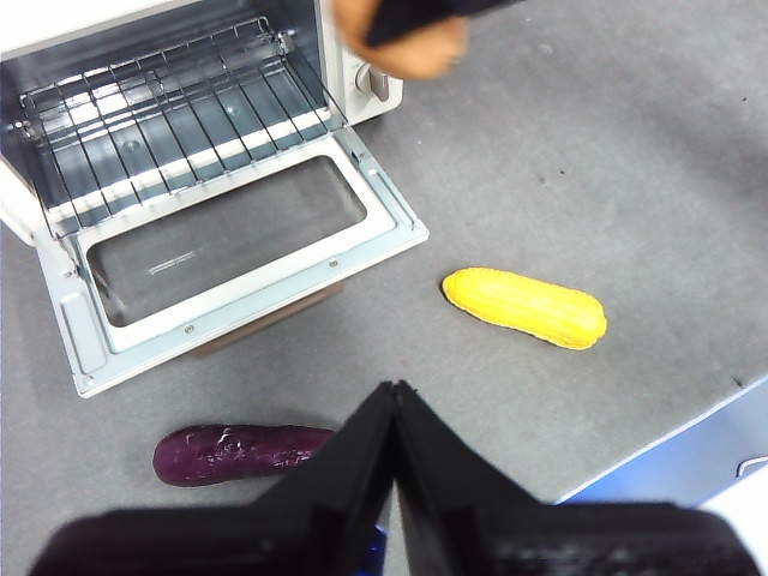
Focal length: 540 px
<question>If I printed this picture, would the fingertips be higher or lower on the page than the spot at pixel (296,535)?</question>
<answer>higher</answer>
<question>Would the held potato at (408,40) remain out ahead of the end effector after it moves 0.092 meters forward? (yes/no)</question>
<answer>yes</answer>
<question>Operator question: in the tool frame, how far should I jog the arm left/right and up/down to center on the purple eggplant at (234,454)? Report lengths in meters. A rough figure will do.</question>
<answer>0.11 meters left, then 0.17 meters down</answer>
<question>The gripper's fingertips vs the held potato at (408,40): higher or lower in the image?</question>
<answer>lower</answer>
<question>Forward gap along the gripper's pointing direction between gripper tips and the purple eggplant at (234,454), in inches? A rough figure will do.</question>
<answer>8 inches</answer>
